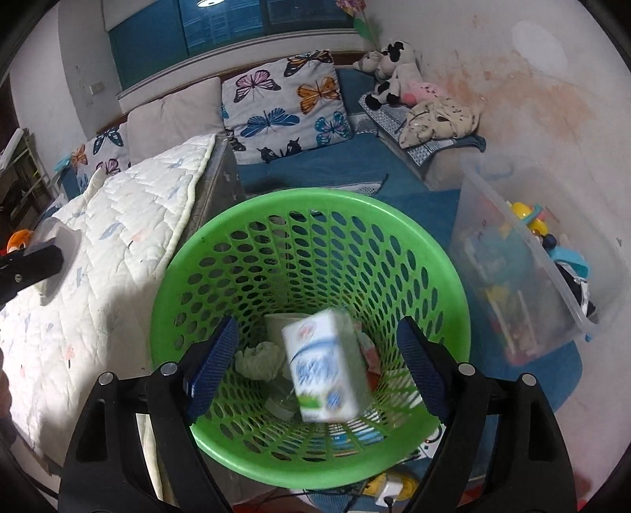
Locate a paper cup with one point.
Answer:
(282, 324)

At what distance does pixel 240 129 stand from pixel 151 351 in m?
1.06

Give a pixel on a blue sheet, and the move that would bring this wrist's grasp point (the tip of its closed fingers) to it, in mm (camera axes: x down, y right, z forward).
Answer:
(355, 158), offset (-435, 157, 817)

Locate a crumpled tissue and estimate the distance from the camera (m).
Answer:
[260,361], 0.282 m

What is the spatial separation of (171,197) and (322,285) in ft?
0.89

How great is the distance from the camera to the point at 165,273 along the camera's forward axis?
20.2 centimetres

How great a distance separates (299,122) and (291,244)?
0.90 meters

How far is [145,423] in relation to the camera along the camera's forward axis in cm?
11.7

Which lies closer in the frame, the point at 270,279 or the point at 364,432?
the point at 364,432

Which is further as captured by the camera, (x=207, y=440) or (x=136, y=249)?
(x=136, y=249)

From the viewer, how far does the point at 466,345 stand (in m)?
0.15

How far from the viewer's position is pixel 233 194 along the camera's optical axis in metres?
0.44

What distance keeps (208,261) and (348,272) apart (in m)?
0.18

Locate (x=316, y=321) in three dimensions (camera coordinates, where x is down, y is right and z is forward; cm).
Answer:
(6.8, -0.1, 24.3)

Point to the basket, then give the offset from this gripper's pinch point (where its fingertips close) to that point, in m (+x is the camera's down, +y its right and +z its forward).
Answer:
(308, 205), offset (-0.090, -0.011, 0.133)

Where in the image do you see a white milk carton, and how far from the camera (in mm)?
(325,365), 219 mm

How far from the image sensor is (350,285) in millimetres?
342

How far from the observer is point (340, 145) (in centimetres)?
105.1

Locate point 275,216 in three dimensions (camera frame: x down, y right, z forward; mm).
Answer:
(-43, -48, 269)

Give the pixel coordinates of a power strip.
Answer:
(389, 493)

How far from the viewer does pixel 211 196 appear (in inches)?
13.08

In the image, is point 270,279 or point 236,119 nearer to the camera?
point 270,279

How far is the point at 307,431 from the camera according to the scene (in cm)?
21.7
